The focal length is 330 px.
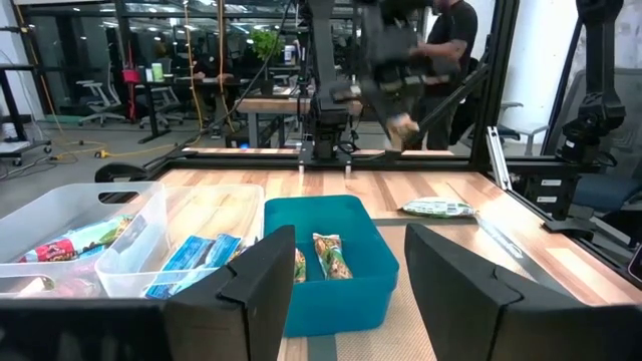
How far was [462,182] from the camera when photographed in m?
0.706

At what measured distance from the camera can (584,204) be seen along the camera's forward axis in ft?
5.048

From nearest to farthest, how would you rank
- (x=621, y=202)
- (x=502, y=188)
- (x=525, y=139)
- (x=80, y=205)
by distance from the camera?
1. (x=80, y=205)
2. (x=502, y=188)
3. (x=621, y=202)
4. (x=525, y=139)

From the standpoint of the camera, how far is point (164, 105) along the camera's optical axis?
372.0cm

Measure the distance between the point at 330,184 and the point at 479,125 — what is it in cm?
38.6

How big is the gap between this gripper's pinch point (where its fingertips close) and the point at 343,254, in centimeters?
33.4

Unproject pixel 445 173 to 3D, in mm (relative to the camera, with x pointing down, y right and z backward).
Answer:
(-23, 285, -758)

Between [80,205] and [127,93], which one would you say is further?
[127,93]

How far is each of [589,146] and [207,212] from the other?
79.2 centimetres

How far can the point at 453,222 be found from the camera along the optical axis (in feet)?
1.731

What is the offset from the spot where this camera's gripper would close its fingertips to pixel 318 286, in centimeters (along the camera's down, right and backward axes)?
(6.8, -1.5, -16.5)

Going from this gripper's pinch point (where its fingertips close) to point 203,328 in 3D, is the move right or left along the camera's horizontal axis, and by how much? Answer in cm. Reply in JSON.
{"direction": "left", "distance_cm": 2.6}

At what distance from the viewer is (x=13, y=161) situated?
2866 mm

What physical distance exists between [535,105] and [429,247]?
344.9 centimetres

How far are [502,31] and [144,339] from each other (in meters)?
0.820

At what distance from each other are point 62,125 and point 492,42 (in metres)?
4.728

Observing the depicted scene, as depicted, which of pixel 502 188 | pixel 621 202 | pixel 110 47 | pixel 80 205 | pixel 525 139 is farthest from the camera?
pixel 110 47

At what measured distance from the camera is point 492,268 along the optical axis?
0.073m

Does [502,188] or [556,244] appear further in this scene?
[502,188]

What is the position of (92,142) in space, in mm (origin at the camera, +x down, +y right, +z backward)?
(-429, -2411, -3357)

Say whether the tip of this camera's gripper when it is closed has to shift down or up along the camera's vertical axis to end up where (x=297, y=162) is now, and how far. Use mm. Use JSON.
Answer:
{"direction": "up", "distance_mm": 70}

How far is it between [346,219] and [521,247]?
9.94 inches

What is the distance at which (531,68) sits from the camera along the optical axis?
9.624 feet

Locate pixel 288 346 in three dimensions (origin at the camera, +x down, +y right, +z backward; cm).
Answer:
(14.6, -3.2, -29.1)

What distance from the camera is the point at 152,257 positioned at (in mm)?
402

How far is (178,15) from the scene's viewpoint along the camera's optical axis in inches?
131.25

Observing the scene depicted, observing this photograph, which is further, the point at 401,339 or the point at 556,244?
the point at 556,244
